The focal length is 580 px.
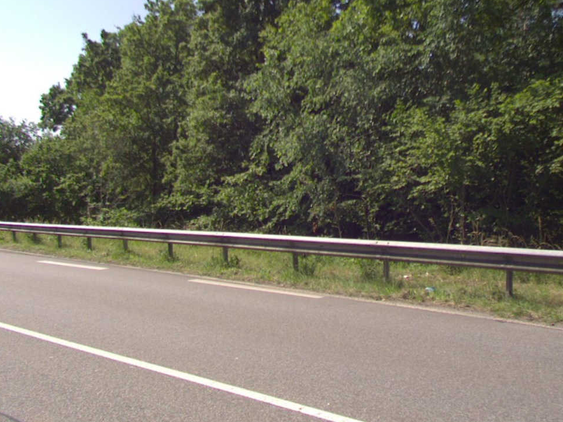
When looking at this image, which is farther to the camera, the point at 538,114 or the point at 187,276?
the point at 538,114

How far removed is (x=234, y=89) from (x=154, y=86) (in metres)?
9.64

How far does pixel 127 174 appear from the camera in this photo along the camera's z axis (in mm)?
36393

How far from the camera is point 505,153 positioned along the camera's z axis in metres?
13.5

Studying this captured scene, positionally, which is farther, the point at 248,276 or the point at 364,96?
the point at 364,96

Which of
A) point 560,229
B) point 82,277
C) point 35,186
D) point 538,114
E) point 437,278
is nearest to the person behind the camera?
point 437,278

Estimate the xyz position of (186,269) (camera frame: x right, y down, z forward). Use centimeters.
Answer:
(-194, 116, 1197)

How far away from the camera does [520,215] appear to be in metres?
13.1

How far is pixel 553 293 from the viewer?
8.26 m

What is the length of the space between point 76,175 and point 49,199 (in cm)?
271

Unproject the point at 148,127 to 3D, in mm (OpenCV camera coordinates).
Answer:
(-7912, -4859, 34937)

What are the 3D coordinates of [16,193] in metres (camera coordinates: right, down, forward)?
(-20.55, -1.31, 45.89)

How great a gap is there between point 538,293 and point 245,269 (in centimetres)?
531

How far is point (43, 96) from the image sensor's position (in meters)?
60.2

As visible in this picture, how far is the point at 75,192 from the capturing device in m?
46.1

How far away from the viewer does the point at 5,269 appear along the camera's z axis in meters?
13.4

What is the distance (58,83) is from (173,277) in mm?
55310

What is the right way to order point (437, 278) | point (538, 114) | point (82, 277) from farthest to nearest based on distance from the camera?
1. point (538, 114)
2. point (82, 277)
3. point (437, 278)

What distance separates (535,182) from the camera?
551 inches

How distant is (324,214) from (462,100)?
580cm

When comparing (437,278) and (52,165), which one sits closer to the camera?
(437,278)

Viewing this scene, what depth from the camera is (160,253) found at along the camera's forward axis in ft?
51.4

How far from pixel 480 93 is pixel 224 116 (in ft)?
35.2
